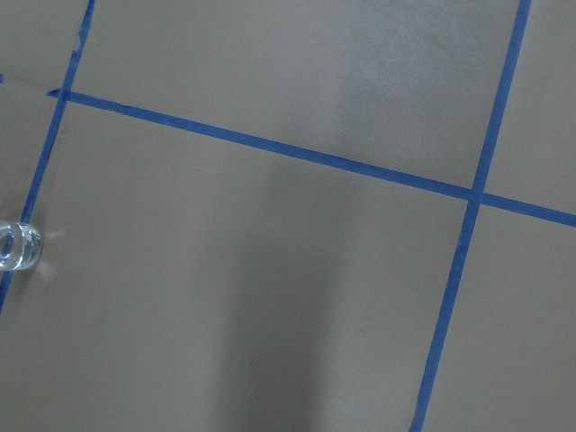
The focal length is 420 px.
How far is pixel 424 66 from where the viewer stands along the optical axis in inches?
14.82

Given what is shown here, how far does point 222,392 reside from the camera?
37.5 cm

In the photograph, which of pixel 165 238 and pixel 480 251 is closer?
pixel 480 251

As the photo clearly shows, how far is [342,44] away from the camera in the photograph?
38.6 centimetres

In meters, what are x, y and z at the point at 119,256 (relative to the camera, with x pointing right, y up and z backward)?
(-0.161, -0.039, -0.395)

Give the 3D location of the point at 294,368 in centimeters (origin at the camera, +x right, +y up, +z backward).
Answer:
(0.5, -13.7, -37.0)

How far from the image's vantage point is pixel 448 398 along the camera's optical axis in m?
0.35

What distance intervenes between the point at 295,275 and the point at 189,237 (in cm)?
10.6

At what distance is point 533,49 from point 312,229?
0.25 metres

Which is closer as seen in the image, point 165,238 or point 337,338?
point 337,338

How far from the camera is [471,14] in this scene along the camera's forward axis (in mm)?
375

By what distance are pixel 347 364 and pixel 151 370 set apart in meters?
0.18

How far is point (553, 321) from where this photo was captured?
349mm

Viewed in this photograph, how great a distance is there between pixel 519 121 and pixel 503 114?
1.5 centimetres

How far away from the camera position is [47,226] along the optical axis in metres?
0.41

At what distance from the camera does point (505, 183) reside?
0.36 meters

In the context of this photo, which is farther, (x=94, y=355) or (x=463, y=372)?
(x=94, y=355)

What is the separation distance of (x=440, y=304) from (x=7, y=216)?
42.0 centimetres

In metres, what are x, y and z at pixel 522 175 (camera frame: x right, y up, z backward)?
(0.202, 0.034, -0.360)

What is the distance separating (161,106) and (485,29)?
0.31m

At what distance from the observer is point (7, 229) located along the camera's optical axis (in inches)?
14.86
